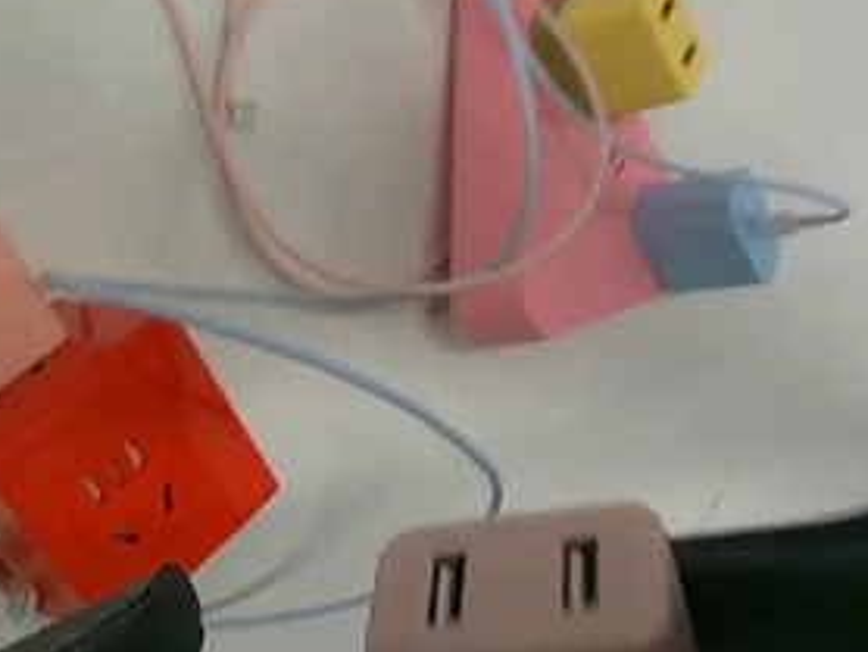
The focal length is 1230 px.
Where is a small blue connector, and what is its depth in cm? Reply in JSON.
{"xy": [707, 238], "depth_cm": 44.8}
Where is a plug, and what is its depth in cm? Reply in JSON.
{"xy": [519, 631], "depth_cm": 15.6}
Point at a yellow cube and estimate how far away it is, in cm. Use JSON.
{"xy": [632, 23], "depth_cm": 38.4}
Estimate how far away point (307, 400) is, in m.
0.395
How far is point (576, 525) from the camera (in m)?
0.165
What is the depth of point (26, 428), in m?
0.266
